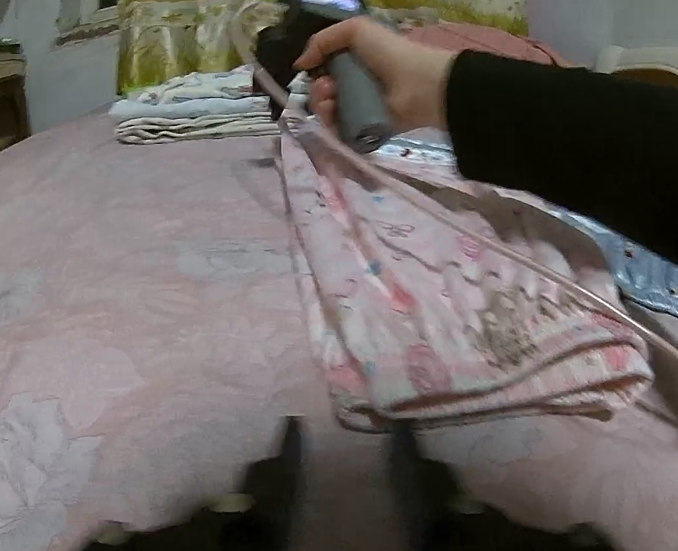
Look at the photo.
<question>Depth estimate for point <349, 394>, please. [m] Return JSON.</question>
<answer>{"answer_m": 0.137}</answer>
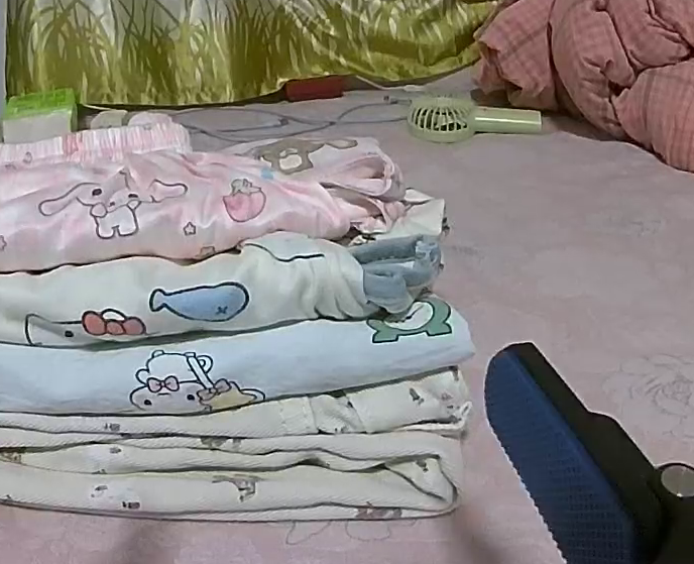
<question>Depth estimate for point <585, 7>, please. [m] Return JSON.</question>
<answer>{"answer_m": 0.602}</answer>
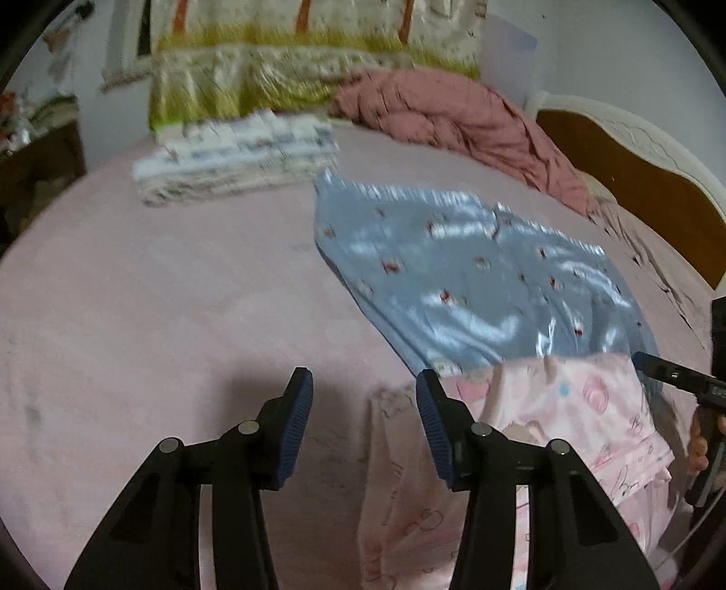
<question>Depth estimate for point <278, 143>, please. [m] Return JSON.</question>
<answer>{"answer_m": 0.367}</answer>
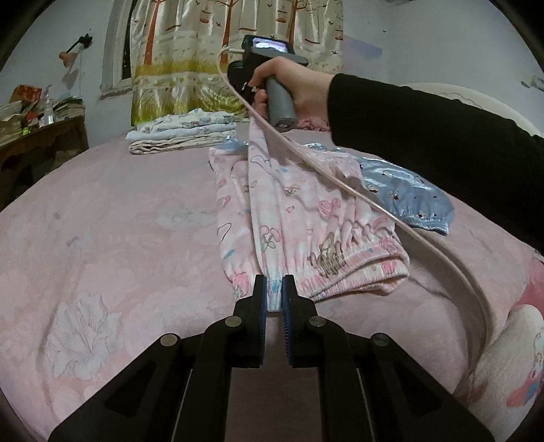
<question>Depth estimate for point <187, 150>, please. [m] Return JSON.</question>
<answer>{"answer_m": 0.501}</answer>
